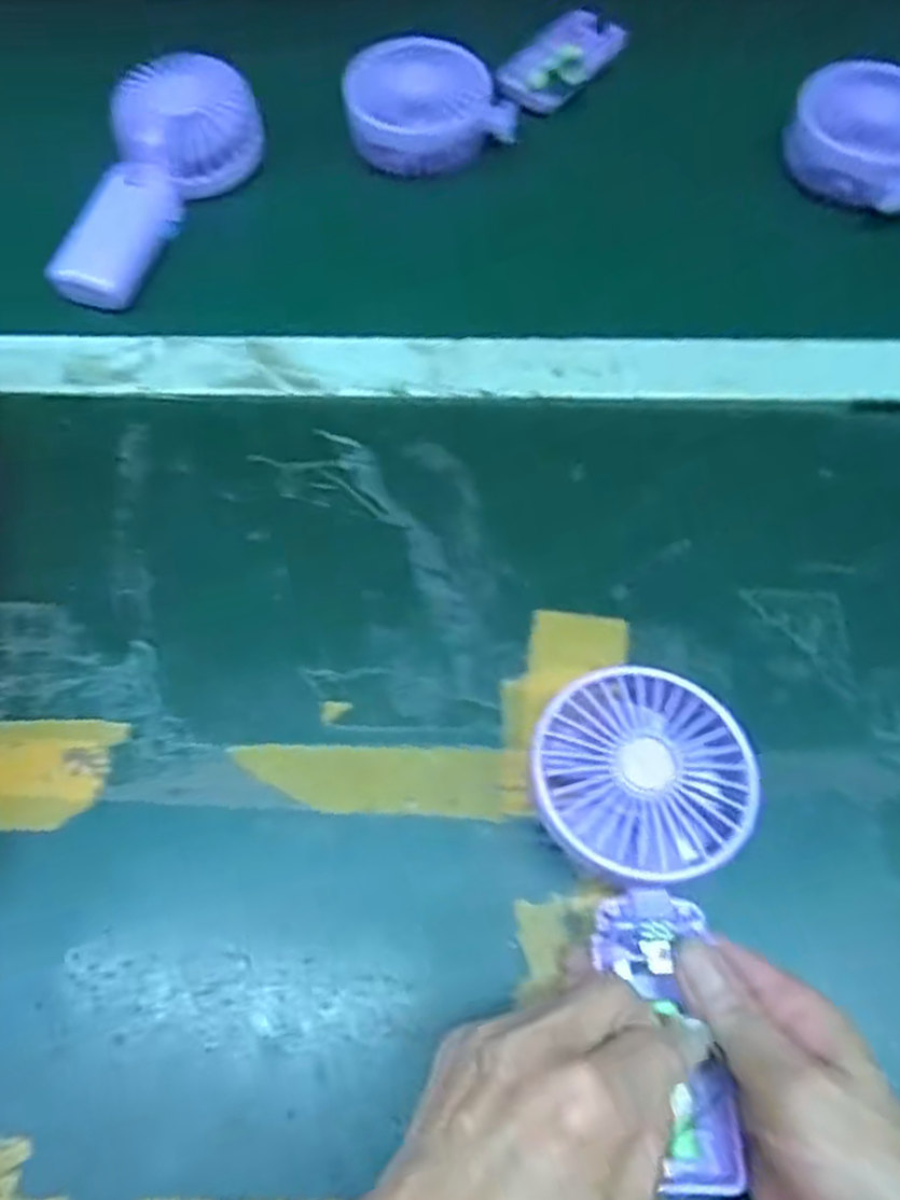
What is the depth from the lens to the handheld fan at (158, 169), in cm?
51.7
